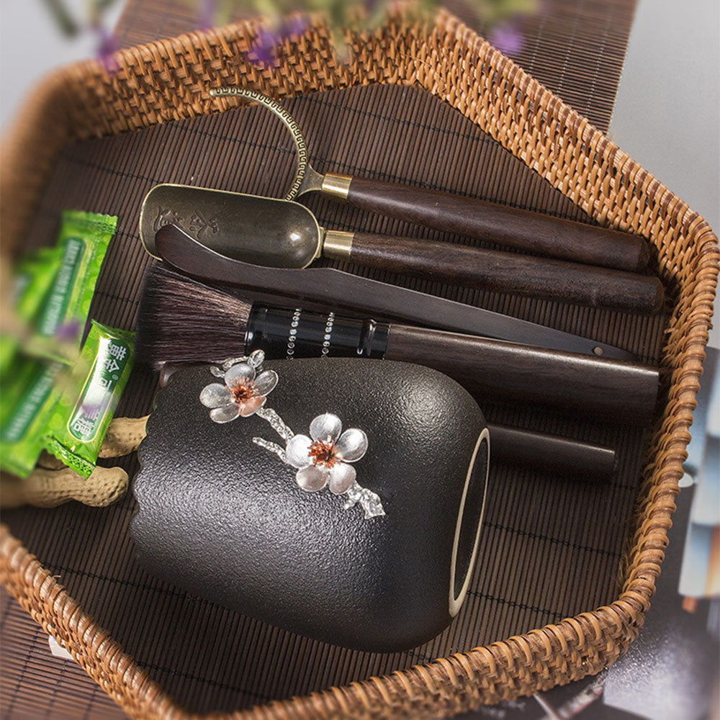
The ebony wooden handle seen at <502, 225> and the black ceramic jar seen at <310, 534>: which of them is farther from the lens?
the ebony wooden handle
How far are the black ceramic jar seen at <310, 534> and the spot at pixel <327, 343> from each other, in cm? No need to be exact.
7 centimetres
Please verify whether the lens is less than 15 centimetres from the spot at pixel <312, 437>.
no
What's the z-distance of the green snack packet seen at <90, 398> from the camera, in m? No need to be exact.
0.38 metres
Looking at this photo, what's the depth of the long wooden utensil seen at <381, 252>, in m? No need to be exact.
0.42 metres
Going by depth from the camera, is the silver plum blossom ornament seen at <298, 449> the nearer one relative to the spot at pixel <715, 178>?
yes
